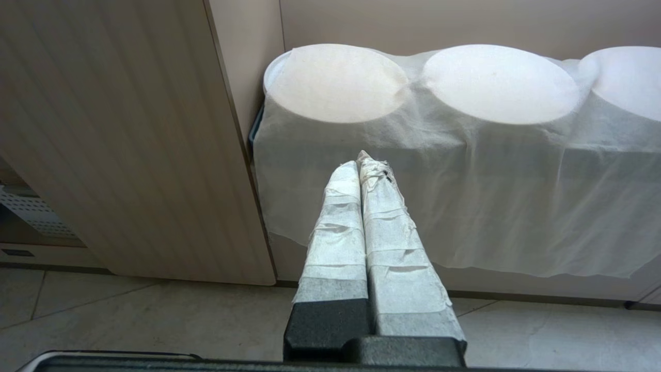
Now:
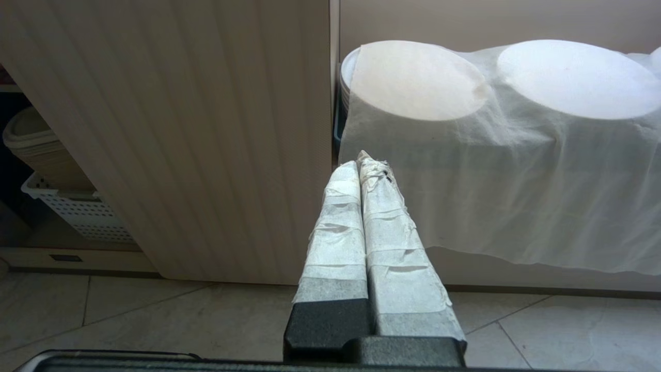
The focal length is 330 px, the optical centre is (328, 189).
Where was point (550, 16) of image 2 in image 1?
[488, 21]
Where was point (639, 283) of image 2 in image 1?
[581, 290]
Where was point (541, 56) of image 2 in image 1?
[470, 61]
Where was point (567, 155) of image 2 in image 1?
[479, 159]
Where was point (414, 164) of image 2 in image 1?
[328, 166]
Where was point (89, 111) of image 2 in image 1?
[6, 110]
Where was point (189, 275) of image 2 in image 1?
[137, 272]
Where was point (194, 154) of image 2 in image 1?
[115, 153]
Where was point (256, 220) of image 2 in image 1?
[188, 219]
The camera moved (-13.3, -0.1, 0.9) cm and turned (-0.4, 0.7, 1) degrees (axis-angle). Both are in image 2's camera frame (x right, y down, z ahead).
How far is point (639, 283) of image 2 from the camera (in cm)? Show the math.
In image 1: (581, 290)
Lens distortion: too large to triangulate
Depth by eye ≈ 70.3 cm
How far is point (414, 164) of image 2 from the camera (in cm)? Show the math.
In image 1: (328, 166)
Lens distortion: small
Without the rotation = (328, 166) rotated by (0.4, -0.7, -1) degrees = (324, 164)
Shift in x = 324 − 414 = -90 px
Pixels from centre = 324 − 328 = -4 px
Depth = (focal length × move right − pixels from centre × move ahead) / shift = (330 × (-13.3) − (-4) × 0.9) / (-90) = (-4389 − (-3.6)) / (-90) = -4385.4 / (-90) = 48.7 cm
